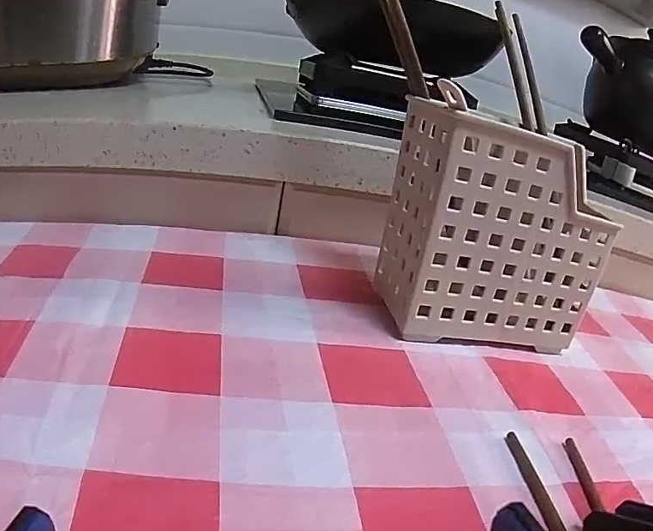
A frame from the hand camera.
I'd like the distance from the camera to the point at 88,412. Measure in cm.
21.7 cm
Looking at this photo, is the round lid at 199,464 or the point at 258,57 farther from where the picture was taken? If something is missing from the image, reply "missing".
missing
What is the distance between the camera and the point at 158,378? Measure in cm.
25.2 cm
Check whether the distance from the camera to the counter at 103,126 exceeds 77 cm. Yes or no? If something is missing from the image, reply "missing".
No
